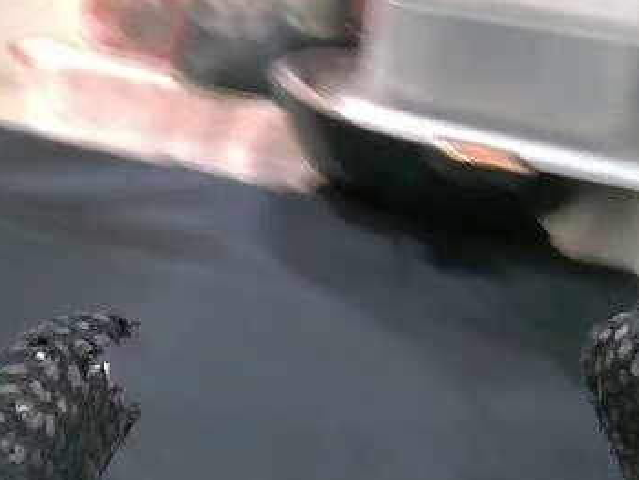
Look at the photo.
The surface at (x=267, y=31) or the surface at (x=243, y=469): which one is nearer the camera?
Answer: surface at (x=243, y=469)
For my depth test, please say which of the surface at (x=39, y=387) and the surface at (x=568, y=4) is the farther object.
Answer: surface at (x=568, y=4)
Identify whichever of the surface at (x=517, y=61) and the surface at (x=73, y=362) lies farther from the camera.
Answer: surface at (x=517, y=61)
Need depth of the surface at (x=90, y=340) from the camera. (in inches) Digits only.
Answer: 3.4
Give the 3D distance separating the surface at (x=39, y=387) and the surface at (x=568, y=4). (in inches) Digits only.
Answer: 23.4
